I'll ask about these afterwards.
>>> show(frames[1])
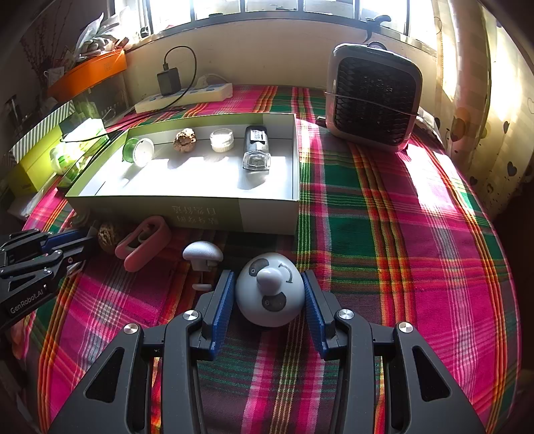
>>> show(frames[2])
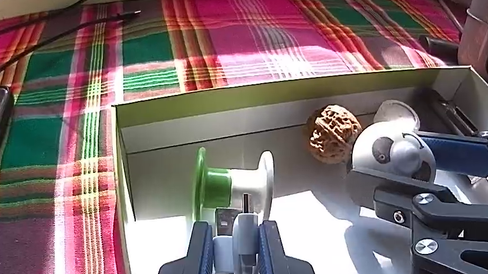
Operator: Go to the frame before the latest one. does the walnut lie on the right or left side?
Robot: Left
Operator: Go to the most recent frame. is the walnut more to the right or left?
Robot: Right
